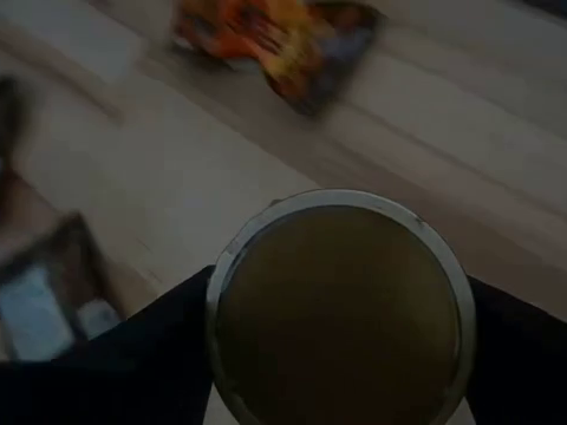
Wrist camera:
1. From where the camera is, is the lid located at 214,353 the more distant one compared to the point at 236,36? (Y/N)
N
